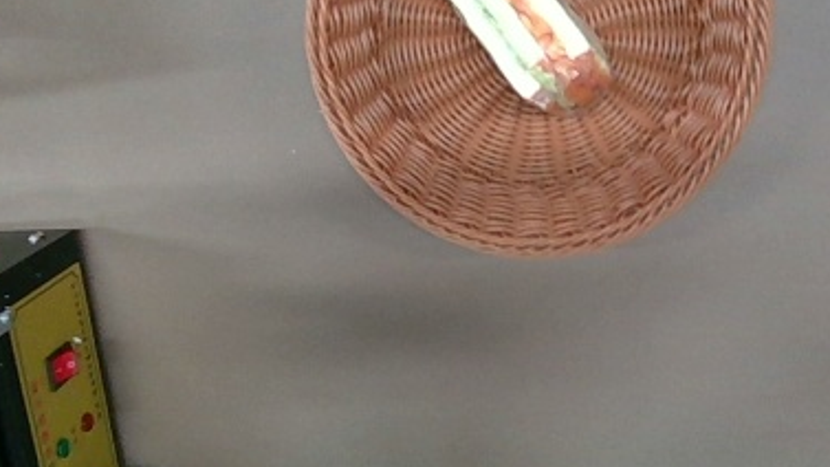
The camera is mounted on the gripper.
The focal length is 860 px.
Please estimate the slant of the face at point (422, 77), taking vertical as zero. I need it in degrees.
Approx. 88 deg.
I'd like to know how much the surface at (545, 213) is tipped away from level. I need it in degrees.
Approx. 50 deg.
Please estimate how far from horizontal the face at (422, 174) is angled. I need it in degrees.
Approx. 54 deg.
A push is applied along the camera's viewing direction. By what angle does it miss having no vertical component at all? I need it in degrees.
Approx. 71 deg.
